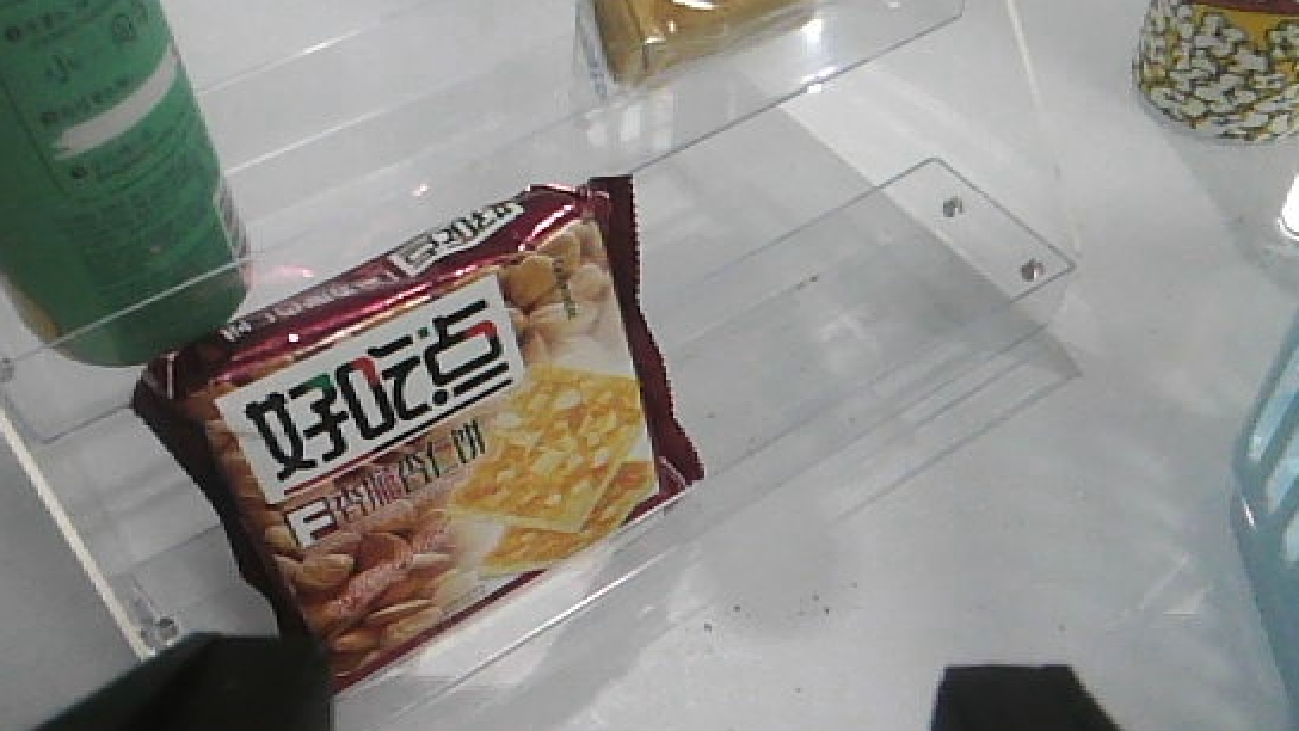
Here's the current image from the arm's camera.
How far does the camera sit from the green bottle located at [34, 77]? Measure in meters. Use a full sentence. Answer: Measured from the camera, the green bottle located at [34, 77] is 0.257m away.
Find the true width of the glossy maroon biscuit packet located at [442, 419]. Measure in meters. Use a full sentence. Answer: The real-world width of the glossy maroon biscuit packet located at [442, 419] is close to 0.135m.
From the camera, how far is the glossy maroon biscuit packet located at [442, 419]? Measure in meters. Use a full sentence. Answer: Relative to the camera, the glossy maroon biscuit packet located at [442, 419] sits at a depth of 0.328m.
How much is the distance from the glossy maroon biscuit packet located at [442, 419] to the green bottle located at [34, 77]? Measure in meters. Use a full sentence. Answer: The 3D distance between the glossy maroon biscuit packet located at [442, 419] and the green bottle located at [34, 77] comes to 0.126m.
